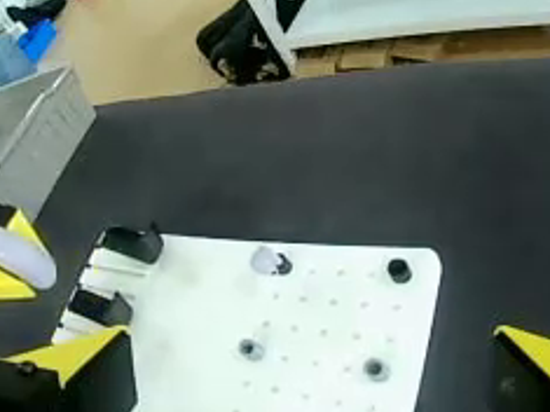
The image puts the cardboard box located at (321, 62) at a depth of 174 cm.
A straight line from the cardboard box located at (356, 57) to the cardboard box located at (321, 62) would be 14 cm long.
